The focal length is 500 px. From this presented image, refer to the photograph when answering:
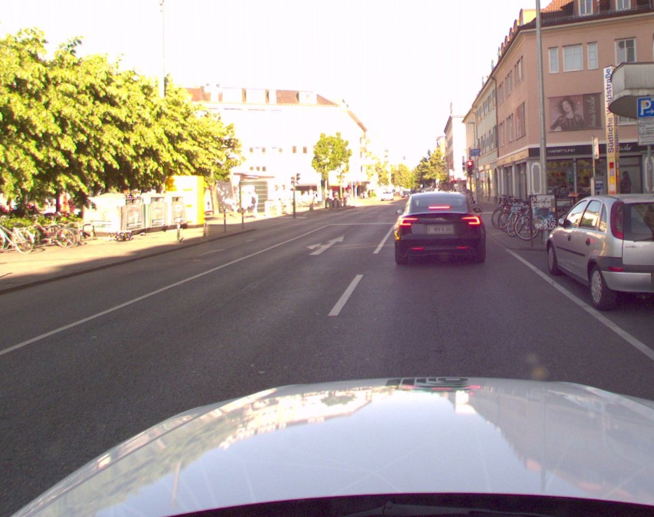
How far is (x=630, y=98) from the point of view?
38.0ft

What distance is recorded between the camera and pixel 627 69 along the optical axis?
36.2 ft

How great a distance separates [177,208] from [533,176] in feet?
64.9

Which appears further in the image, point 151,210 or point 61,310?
point 151,210

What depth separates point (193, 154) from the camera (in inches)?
1024

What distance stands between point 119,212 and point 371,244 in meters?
10.5

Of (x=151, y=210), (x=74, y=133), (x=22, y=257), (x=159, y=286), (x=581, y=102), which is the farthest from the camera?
(x=581, y=102)

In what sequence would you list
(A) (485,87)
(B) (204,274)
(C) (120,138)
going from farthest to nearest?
(A) (485,87) > (C) (120,138) > (B) (204,274)

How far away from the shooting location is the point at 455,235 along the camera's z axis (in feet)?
30.7

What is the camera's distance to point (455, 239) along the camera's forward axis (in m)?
9.28

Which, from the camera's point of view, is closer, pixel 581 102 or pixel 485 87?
pixel 581 102

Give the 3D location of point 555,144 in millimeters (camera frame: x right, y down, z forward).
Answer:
(13852, -6658, 27919)

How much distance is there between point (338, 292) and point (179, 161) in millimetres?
19826

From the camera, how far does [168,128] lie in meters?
23.4

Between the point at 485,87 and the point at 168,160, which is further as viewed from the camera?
the point at 485,87

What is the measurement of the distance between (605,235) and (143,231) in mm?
18994

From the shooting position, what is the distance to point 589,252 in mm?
6029

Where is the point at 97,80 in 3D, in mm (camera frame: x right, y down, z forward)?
(-7958, -6356, 19192)

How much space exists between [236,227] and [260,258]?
13.5 m

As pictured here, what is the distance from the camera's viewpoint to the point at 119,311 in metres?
7.51

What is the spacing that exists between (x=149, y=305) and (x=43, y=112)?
12.2m

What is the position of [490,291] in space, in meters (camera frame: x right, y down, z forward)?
(2.44, 0.49, 7.23)

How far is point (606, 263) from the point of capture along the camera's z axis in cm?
548
